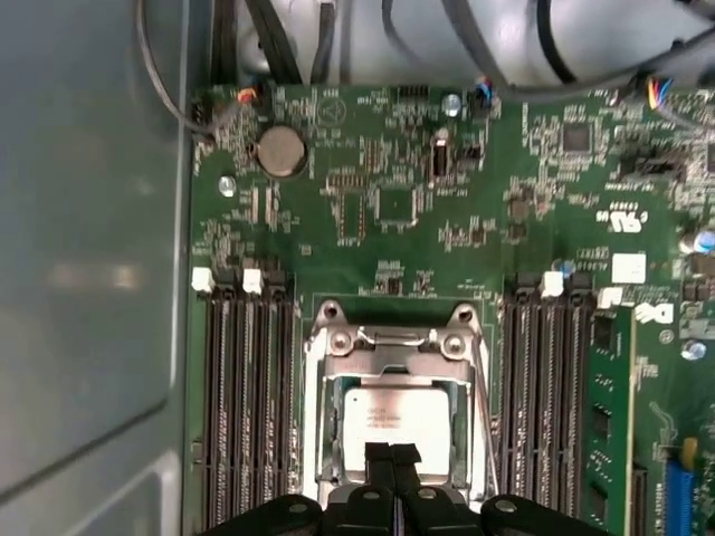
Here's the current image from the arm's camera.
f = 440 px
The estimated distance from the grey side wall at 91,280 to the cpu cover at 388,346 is 4 in.
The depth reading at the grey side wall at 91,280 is 5 in.
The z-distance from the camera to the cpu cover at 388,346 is 7 in.
